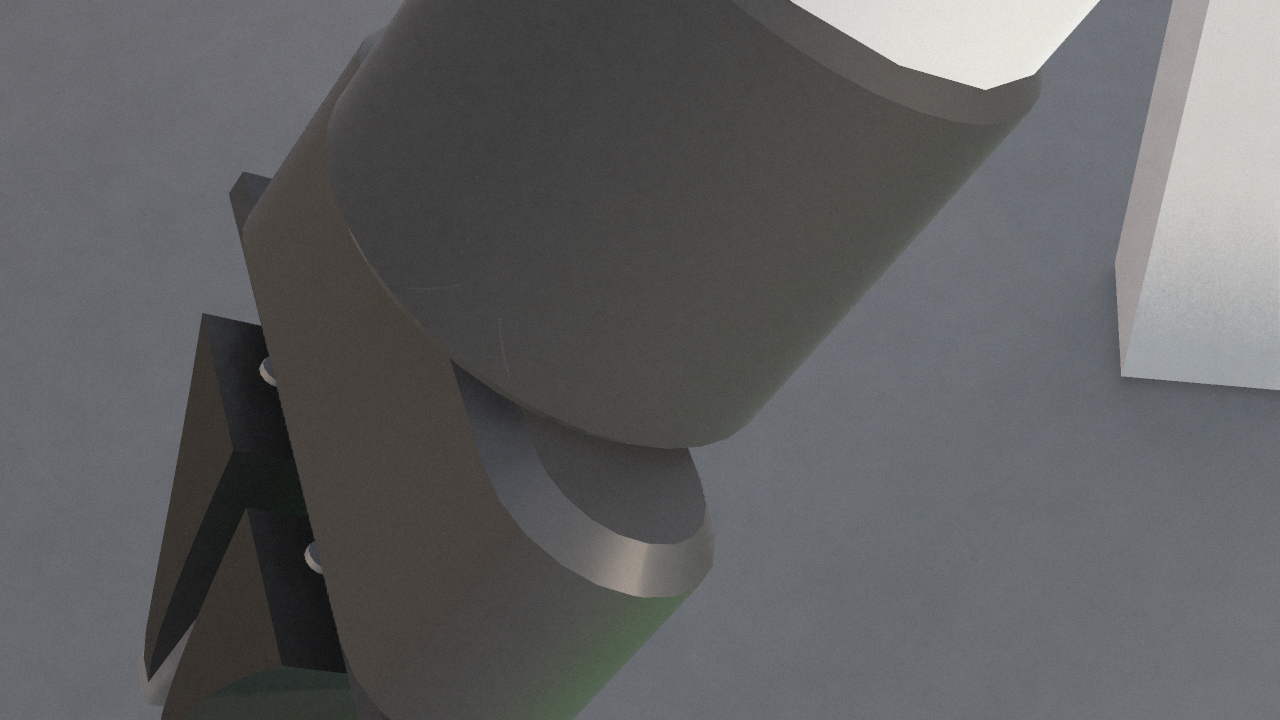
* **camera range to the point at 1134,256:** 2051 mm
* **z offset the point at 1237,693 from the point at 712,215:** 1568 mm
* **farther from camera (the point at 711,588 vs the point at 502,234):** The point at 711,588
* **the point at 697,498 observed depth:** 281 mm
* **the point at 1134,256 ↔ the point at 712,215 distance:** 1856 mm
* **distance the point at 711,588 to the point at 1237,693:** 437 mm
